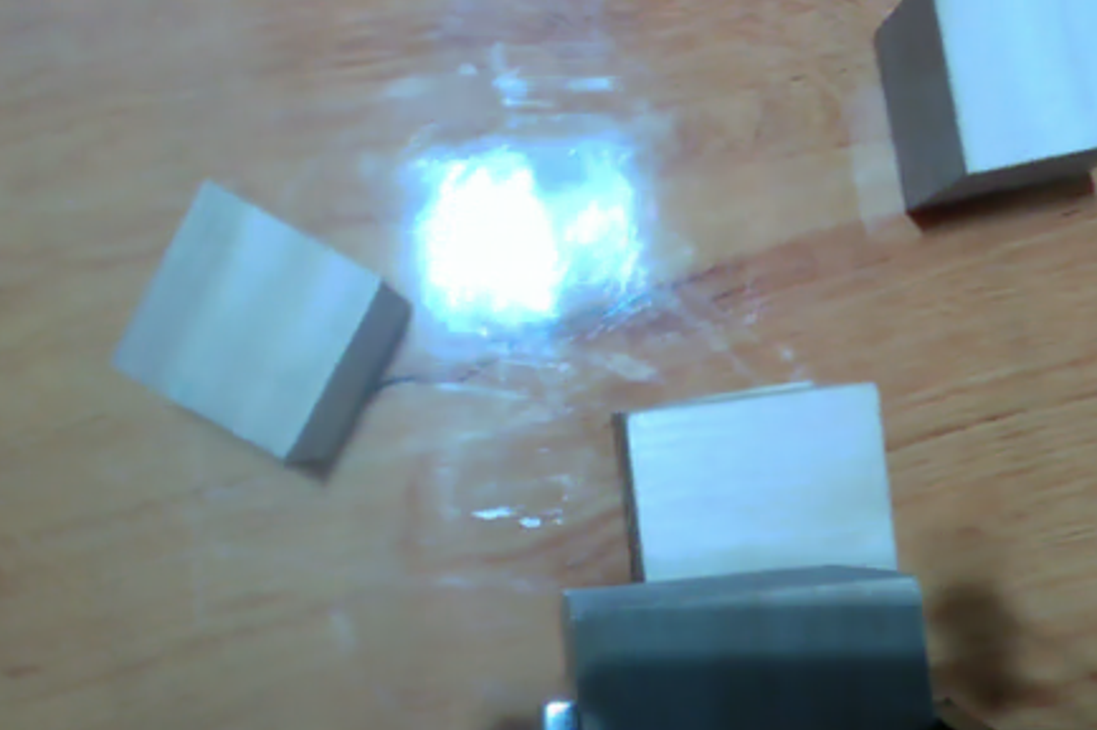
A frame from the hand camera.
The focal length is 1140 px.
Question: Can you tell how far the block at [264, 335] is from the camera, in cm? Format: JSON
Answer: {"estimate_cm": 33.3}

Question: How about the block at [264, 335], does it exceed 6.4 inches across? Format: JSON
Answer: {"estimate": false}

